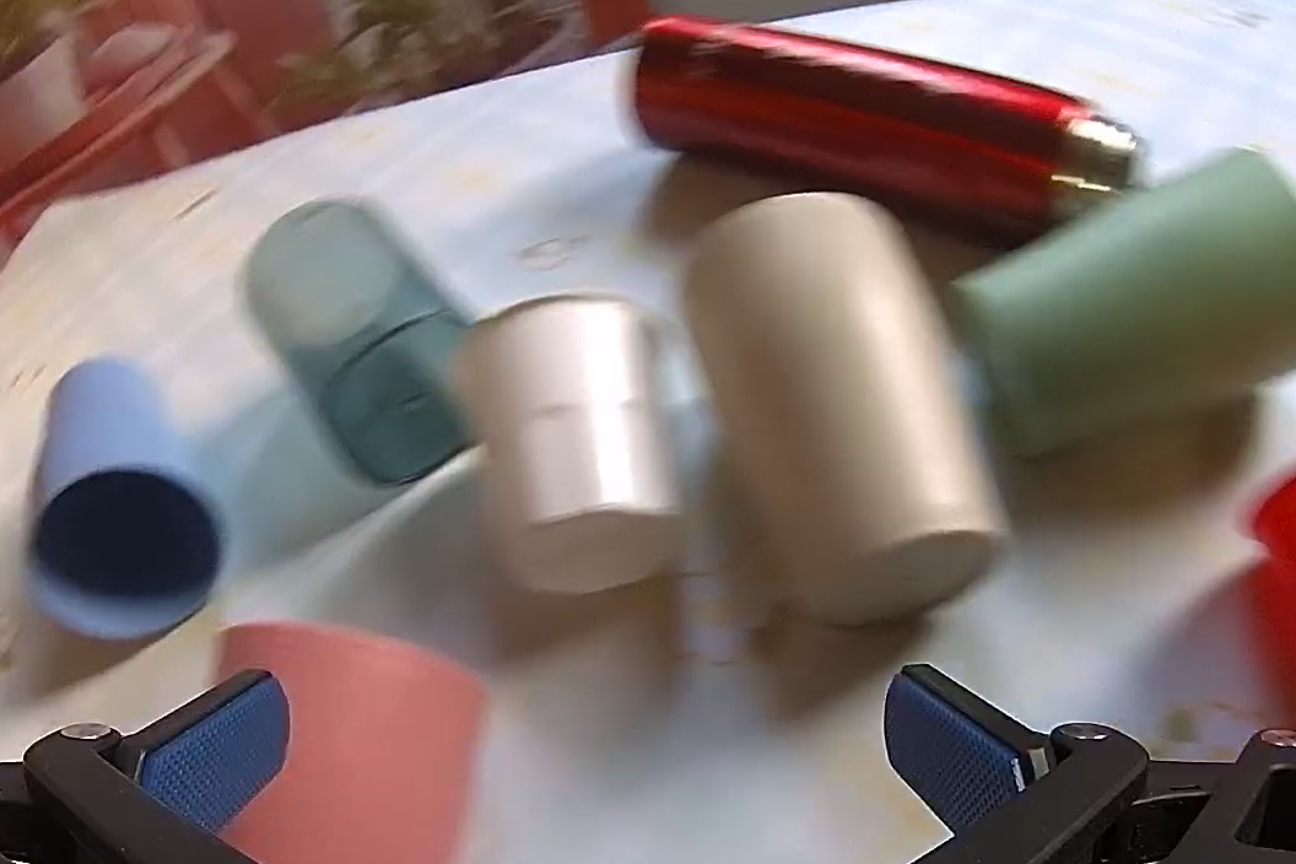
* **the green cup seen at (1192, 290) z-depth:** 21.0 cm
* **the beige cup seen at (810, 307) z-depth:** 23.6 cm
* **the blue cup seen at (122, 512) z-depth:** 33.4 cm
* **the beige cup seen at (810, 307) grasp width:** 6.5 cm
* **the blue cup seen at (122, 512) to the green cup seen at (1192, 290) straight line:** 38.0 cm
